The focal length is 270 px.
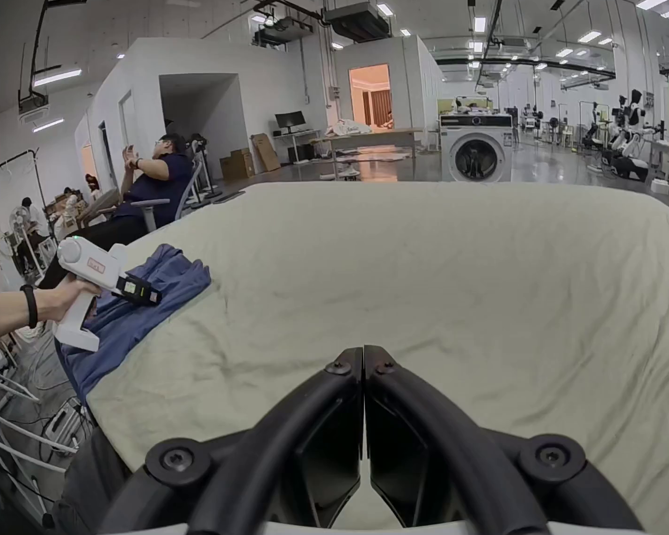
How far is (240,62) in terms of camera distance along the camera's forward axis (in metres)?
4.42

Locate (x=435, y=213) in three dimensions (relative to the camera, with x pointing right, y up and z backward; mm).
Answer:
(279, 147, -685)

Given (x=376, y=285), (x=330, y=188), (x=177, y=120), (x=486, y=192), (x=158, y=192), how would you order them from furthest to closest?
(x=177, y=120) → (x=158, y=192) → (x=330, y=188) → (x=486, y=192) → (x=376, y=285)

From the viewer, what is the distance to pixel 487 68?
5.38 metres

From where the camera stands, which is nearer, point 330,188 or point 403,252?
point 403,252

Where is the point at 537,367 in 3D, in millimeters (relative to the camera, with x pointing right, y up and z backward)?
(236, -130, -243)

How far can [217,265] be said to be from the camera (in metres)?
0.61

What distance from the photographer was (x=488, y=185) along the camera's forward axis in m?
0.85

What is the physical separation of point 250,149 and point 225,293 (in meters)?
5.75

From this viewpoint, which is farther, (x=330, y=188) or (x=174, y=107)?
(x=174, y=107)

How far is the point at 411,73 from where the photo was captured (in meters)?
5.27

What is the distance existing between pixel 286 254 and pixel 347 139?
73.34 inches

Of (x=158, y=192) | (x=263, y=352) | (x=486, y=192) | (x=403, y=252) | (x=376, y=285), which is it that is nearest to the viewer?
(x=263, y=352)

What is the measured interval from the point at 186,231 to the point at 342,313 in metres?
0.74

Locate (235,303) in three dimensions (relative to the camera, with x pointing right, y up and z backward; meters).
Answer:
(-0.182, -0.068, -0.470)

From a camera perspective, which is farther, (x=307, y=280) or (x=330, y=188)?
(x=330, y=188)

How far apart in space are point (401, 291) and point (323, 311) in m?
0.13

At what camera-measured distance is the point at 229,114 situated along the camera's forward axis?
16.607ft

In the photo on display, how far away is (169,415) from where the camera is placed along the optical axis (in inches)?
10.78

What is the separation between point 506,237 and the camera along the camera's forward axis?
1.659ft

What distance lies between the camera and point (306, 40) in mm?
5200

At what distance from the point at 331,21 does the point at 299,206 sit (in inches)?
239.63

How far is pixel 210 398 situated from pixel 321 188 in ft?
3.11
